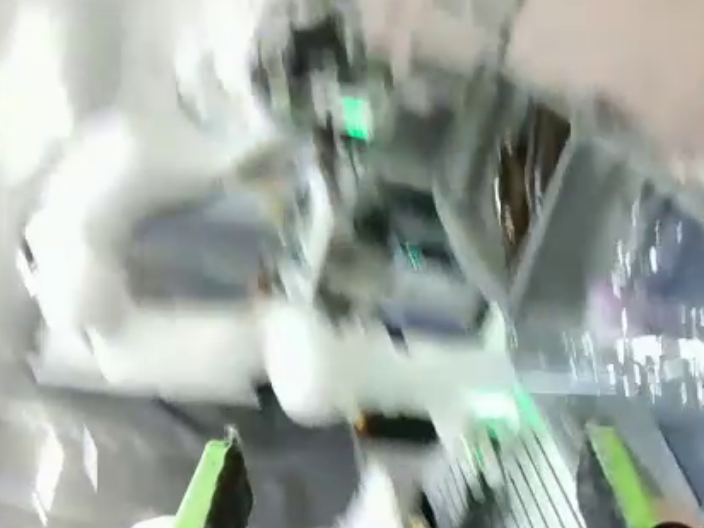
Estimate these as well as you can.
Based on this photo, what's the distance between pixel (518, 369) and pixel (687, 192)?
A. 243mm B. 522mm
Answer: A. 243mm
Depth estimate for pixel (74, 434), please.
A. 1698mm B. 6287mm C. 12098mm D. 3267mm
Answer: D. 3267mm
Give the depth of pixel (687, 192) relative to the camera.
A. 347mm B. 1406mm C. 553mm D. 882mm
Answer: A. 347mm
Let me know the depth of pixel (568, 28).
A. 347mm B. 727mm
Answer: B. 727mm
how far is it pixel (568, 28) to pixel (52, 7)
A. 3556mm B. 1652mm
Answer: A. 3556mm
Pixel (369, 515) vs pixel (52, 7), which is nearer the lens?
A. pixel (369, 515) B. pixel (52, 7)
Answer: A. pixel (369, 515)
